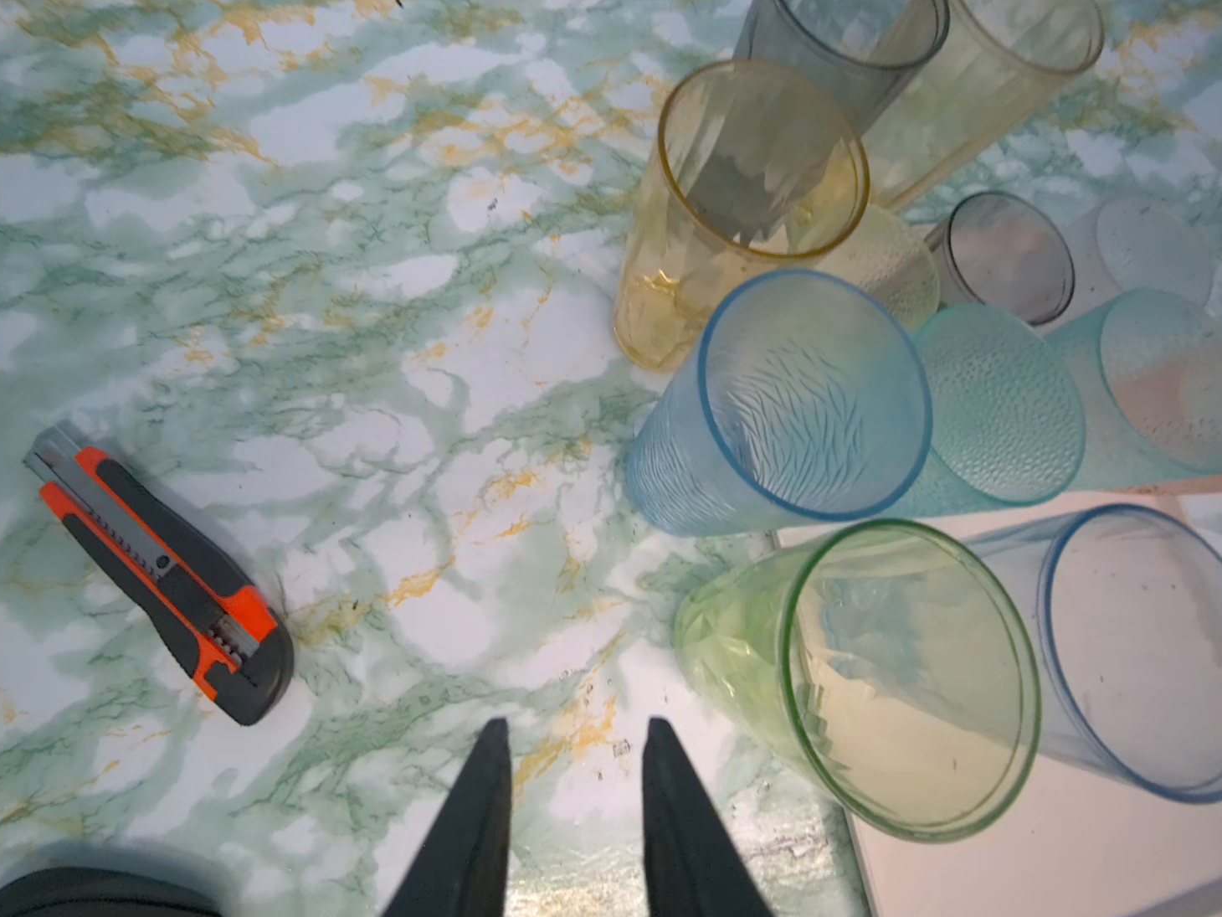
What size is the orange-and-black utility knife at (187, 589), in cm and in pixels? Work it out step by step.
Physical span ≈ 16.5 cm
Edges: (52, 427), (278, 698)
Apparent span = √((278 - 52)² + (698 - 427)²) = 353 px
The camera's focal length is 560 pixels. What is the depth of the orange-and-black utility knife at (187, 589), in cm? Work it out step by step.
Depth = focal length × physical span / apparent span = 560 × 16.5 / 353 = 26.2 cm
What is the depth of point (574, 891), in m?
0.259
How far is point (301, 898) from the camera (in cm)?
24.4
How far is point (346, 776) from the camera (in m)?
0.258
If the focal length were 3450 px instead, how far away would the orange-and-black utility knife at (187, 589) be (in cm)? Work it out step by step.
Depth = focal length × physical span / apparent span = 3450 × 16.5 / 353 = 161.3 cm
